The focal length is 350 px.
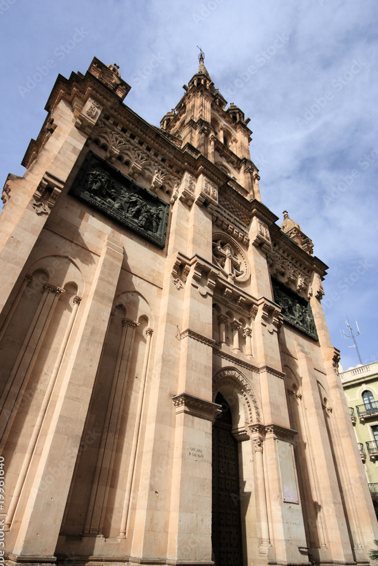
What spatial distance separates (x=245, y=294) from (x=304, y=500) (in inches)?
343

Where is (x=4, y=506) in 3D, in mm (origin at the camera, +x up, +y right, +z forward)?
(-4629, -3820, 7212)

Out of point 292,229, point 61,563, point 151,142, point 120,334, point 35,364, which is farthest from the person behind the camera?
point 292,229

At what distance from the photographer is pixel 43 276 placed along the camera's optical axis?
1013 centimetres

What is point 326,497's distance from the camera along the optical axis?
14291 millimetres

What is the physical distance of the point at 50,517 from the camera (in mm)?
7194

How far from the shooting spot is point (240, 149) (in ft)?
83.6

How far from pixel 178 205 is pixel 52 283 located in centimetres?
736

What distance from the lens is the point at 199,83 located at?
2456 centimetres

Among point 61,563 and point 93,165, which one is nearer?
point 61,563

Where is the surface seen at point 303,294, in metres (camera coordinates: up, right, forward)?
(-0.76, 7.33, 22.52)

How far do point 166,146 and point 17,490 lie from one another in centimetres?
1422

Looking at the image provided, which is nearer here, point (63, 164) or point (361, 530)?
point (63, 164)

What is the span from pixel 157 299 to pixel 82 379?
4.51m

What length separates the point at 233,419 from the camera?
1345cm

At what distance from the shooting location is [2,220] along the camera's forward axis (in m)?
9.87

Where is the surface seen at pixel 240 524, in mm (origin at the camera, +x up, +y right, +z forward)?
(-8112, 1727, 11689)

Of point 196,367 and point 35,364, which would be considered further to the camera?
point 196,367

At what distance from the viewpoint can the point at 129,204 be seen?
13.8 metres

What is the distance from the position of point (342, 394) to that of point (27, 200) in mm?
17773

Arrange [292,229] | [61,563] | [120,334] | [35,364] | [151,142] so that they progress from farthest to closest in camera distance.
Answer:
1. [292,229]
2. [151,142]
3. [120,334]
4. [35,364]
5. [61,563]

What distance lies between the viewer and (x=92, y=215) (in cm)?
1229

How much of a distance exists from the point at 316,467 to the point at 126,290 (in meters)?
11.3
